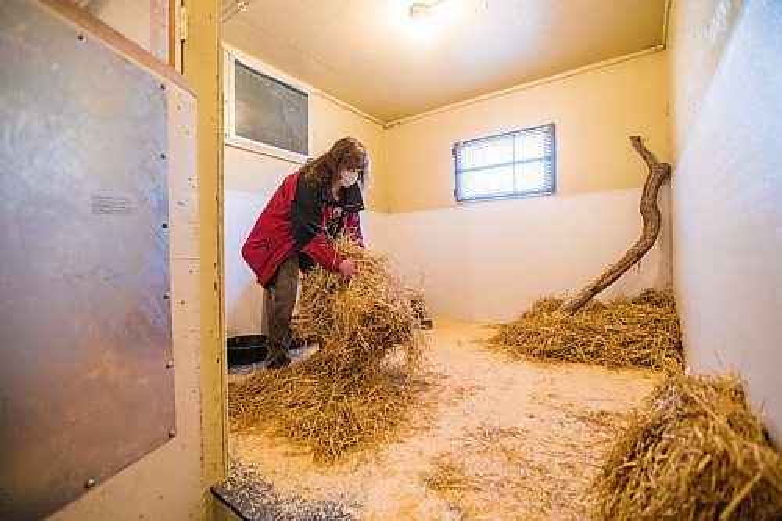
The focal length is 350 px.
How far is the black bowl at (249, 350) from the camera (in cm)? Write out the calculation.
Opposite edges: (226, 350), (267, 350)
Real span ≈ 24.4 cm
Span in pixels = 267 - 226 = 41 px
Depth = focal length * real span / span in pixels = 350 * 24.4 / 41 = 208.3 cm
